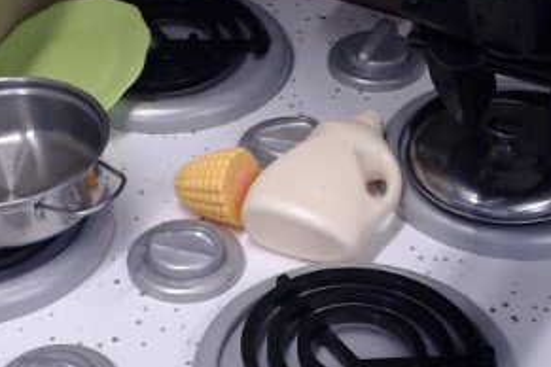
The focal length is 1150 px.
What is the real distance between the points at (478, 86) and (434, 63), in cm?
3.5
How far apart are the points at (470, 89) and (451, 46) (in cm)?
3.2
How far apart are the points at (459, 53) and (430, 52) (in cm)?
1.3
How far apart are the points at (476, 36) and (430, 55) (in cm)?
2.9
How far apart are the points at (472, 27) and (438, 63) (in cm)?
2.6
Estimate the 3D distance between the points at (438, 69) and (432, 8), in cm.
2.7
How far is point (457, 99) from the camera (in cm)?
52.9
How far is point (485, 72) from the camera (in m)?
0.54
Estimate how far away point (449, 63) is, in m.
0.51
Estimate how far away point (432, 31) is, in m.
0.52
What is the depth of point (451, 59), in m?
0.51
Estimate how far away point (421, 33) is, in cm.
52.0
